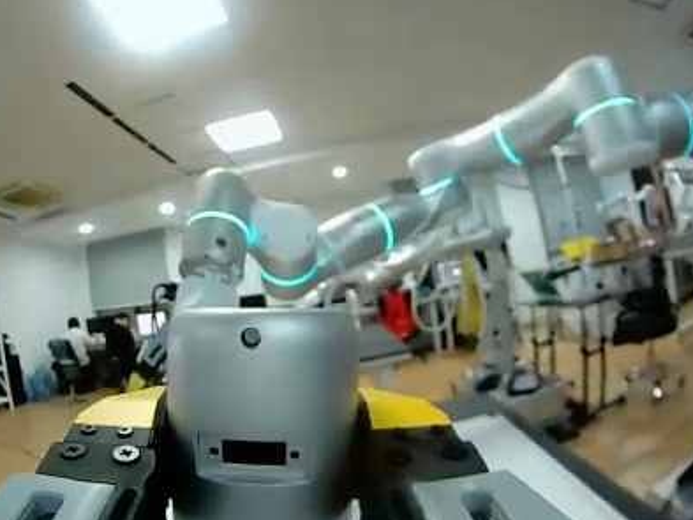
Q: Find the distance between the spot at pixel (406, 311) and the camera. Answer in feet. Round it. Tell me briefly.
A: Depth: 14 feet.
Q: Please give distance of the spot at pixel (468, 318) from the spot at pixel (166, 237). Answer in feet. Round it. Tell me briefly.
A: 14 feet or so.
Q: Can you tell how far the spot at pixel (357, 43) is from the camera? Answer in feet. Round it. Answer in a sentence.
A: The spot at pixel (357, 43) sits about 8 feet away.
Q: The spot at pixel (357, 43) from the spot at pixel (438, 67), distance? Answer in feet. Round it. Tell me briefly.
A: Somewhere around 3 feet.
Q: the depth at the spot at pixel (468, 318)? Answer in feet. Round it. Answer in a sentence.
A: The depth is 14 feet.
